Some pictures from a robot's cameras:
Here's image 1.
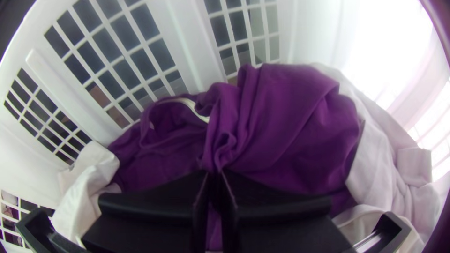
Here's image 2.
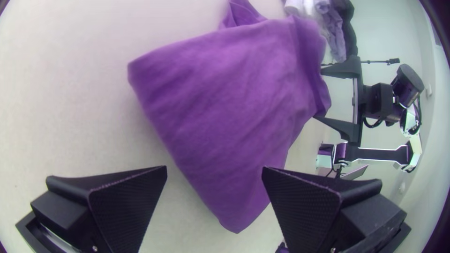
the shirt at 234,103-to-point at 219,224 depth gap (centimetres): 6.9
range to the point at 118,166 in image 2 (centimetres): 10.2
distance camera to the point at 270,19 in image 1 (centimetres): 14.0
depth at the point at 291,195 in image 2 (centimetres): 7.0
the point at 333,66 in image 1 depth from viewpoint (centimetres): 15.9
